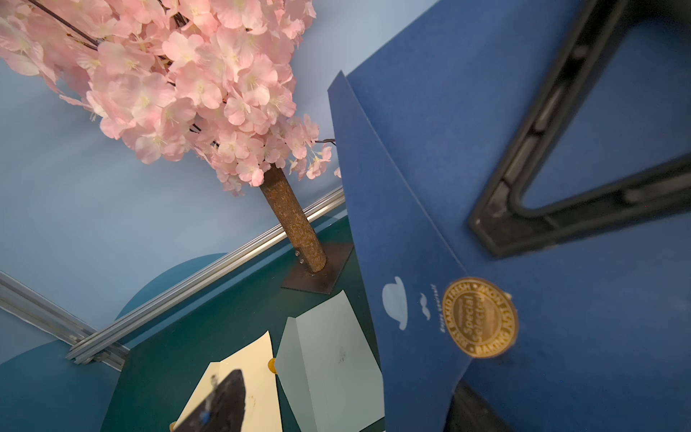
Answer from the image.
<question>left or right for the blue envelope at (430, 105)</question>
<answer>Right.</answer>
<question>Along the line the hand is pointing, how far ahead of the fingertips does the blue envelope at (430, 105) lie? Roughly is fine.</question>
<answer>Approximately 38 millimetres.</answer>
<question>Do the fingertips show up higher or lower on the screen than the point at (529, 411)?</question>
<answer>Higher.</answer>
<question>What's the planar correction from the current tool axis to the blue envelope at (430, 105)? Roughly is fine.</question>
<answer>33 millimetres right; 88 millimetres up.</answer>
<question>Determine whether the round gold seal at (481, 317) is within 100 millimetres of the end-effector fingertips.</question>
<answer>Yes.</answer>
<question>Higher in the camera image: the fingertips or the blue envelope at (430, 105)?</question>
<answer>The blue envelope at (430, 105).</answer>
